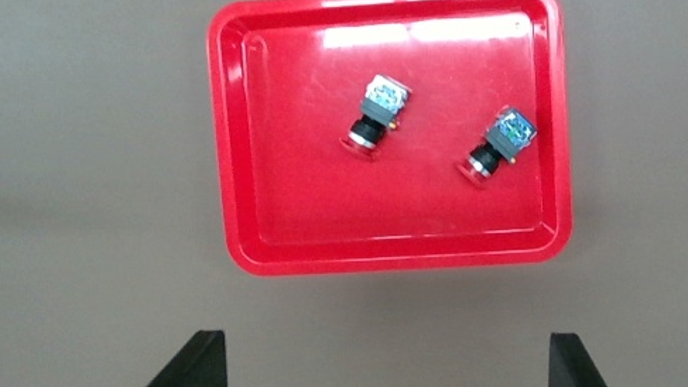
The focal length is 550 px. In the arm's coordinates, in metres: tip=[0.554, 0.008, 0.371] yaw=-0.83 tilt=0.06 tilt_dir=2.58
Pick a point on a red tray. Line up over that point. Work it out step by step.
Red tray: pixel (478, 47)
Spot straight below the gripper: (437, 160)
Error right in the picture ≈ 0.042 m
Error up in the picture ≈ 0.109 m
Picture right, in the arm's axes = (cos(yaw), sin(yaw)) = (cos(-0.83), sin(-0.83)) = (0.675, -0.738)
Picture up, in the arm's axes = (-sin(yaw), cos(yaw)) = (0.738, 0.675)
Move = error right * picture right + error up * picture up = 0.042 * (0.675, -0.738) + 0.109 * (0.738, 0.675) = (0.109, 0.043) m
New position = tip + move = (0.554, 0.008) + (0.109, 0.043) = (0.663, 0.051) m
Distance to move = sqrt(0.109^2 + 0.043^2) = 0.117 m
Lined up before the move (within 0.02 m)? 0.117 >= 0.02, so no
